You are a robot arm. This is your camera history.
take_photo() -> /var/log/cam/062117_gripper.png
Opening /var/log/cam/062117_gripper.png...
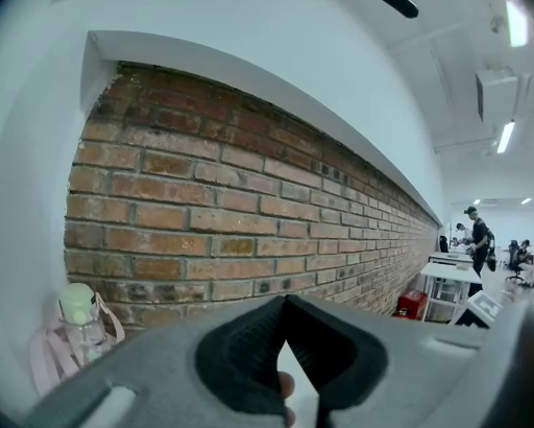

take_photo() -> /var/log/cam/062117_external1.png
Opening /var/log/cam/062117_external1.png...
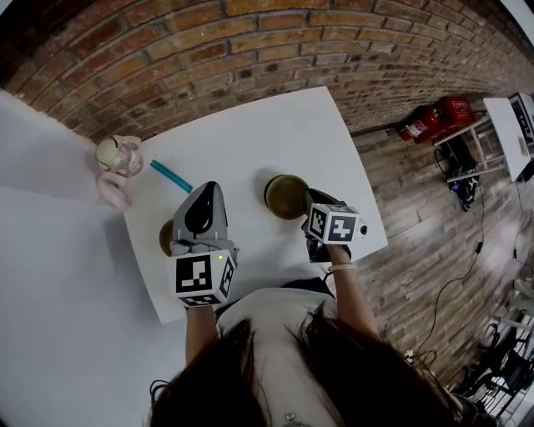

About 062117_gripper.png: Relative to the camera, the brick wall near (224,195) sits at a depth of 0.39 meters.
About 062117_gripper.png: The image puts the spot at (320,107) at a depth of 0.37 meters.
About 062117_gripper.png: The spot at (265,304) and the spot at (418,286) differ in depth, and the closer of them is the spot at (265,304).
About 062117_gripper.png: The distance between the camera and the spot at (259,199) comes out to 0.43 meters.
